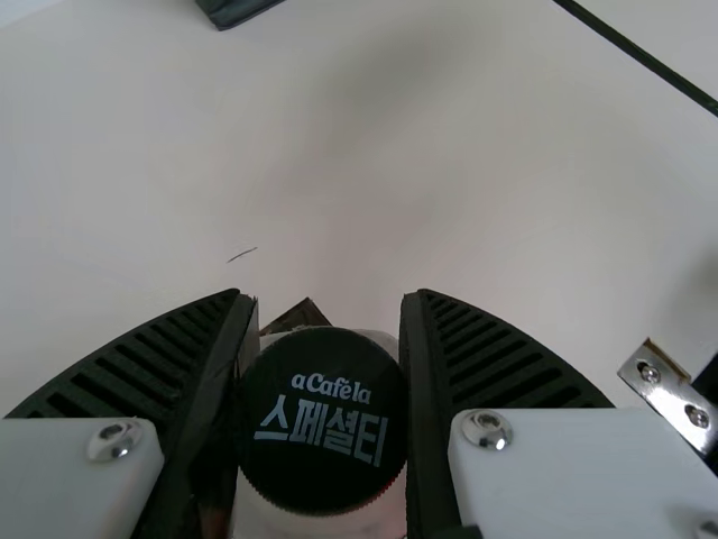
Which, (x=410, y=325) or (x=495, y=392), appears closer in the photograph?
(x=495, y=392)

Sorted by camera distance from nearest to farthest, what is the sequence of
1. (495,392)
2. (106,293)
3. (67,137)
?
(495,392) → (106,293) → (67,137)

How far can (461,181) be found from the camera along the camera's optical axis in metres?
0.353

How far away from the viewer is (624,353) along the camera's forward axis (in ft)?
1.005

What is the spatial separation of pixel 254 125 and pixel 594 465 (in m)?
0.357

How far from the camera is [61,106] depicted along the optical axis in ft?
1.193

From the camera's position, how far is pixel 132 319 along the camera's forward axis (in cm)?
30.0

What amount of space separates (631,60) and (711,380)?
29.5 centimetres

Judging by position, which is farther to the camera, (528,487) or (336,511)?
(336,511)

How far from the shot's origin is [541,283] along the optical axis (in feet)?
1.059

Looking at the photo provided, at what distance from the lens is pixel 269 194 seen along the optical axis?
1.119 feet

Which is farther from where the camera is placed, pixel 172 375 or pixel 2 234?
pixel 2 234

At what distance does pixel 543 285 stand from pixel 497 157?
4.48 inches

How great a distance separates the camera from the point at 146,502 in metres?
0.062

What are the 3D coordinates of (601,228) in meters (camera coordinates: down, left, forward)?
(-0.027, -0.191, 0.342)

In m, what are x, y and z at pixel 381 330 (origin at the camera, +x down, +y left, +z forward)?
(0.047, -0.016, 0.305)

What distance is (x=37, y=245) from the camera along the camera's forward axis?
31.7cm

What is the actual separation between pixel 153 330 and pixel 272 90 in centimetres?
32.4

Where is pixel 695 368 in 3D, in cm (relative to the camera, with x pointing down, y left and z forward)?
(7.5, -23.6, 30.5)

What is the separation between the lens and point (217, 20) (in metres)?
0.398

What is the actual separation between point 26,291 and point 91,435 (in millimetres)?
306

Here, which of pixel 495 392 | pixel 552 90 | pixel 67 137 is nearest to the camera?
pixel 495 392

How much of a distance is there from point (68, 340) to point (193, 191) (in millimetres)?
136
